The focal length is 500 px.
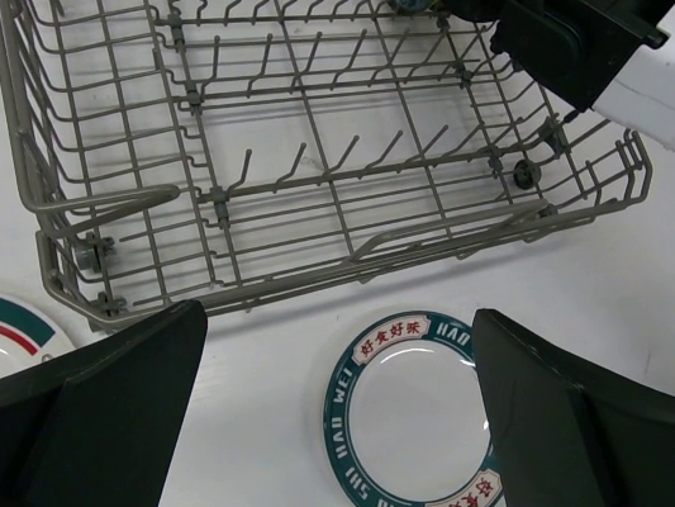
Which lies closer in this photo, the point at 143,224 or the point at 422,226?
the point at 143,224

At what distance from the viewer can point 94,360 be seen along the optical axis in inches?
3.83

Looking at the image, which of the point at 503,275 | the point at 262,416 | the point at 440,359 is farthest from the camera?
the point at 503,275

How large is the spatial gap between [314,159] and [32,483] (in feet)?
1.500

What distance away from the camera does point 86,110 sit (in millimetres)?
449

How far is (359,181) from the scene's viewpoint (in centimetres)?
51.9

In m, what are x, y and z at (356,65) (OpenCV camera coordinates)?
(0.022, -0.211, 0.558)

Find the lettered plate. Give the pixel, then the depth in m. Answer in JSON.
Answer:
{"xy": [413, 420], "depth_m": 0.465}

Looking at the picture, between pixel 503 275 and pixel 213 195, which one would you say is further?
pixel 503 275

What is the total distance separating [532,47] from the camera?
291 millimetres

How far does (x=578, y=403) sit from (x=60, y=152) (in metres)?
0.462

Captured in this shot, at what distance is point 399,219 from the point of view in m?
0.520

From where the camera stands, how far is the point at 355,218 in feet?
1.665

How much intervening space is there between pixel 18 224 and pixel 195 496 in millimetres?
271

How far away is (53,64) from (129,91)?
0.066 meters

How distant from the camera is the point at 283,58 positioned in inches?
20.87

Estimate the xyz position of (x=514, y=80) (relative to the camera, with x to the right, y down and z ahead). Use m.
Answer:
(0.225, -0.219, 0.621)

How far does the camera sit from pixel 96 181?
1.421ft
